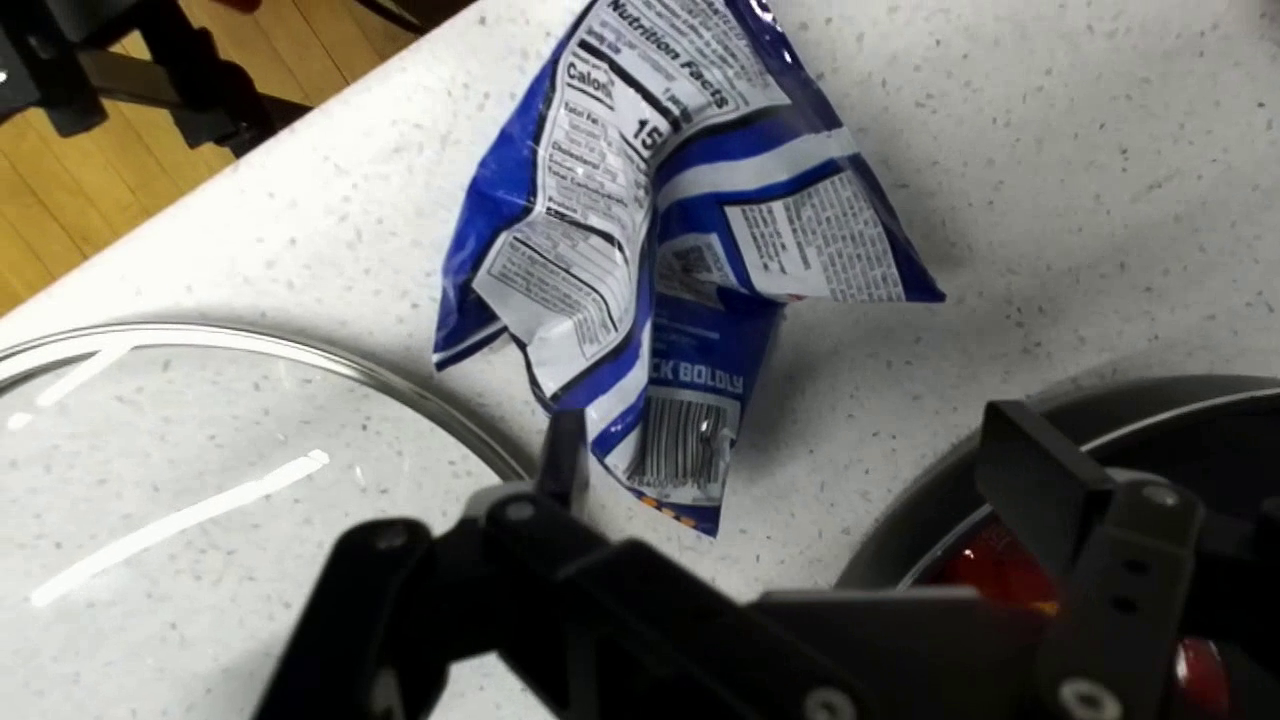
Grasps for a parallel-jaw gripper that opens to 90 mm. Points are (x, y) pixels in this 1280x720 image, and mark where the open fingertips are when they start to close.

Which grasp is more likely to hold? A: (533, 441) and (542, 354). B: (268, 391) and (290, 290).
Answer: B

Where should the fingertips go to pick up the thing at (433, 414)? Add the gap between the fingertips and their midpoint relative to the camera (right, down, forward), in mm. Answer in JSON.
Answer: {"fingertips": [[299, 392], [321, 305]], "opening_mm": 31, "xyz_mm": [-110, -1, 238]}

